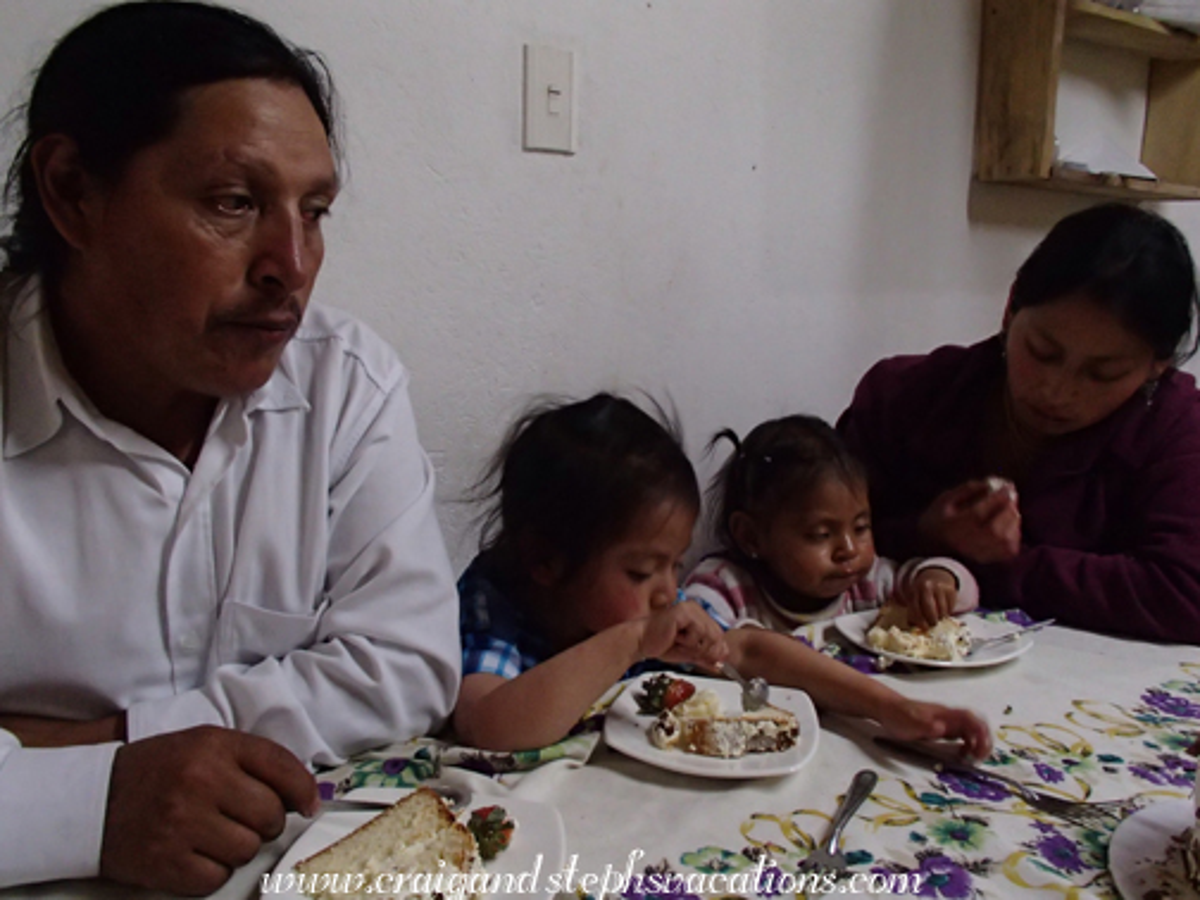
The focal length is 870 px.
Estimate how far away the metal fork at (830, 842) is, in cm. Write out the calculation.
Edges: (874, 771), (813, 873)
Physical span ≈ 9.4 cm
Span in pixels = √((874 − 813)² + (873 − 771)²) = 119 px
Depth = focal length × physical span ÷ span in pixels = 870 × 9.4 ÷ 119 = 68.7 cm
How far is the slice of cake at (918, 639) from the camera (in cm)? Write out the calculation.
Edges: (870, 626), (971, 645)
Physical span ≈ 12.6 cm
Span in pixels = √((971 − 870)² + (645 − 626)²) = 103 px
Depth = focal length × physical span ÷ span in pixels = 870 × 12.6 ÷ 103 = 106.4 cm
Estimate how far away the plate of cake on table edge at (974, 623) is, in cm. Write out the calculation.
Edges: (835, 630), (1034, 637)
Physical span ≈ 24.8 cm
Span in pixels = √((1034 − 835)² + (637 − 630)²) = 199 px
Depth = focal length × physical span ÷ span in pixels = 870 × 24.8 ÷ 199 = 108.4 cm
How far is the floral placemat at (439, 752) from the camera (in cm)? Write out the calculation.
Edges: (324, 798), (601, 724)
Physical span ≈ 26.5 cm
Span in pixels = √((601 − 324)² + (798 − 724)²) = 287 px
Depth = focal length × physical span ÷ span in pixels = 870 × 26.5 ÷ 287 = 80.3 cm
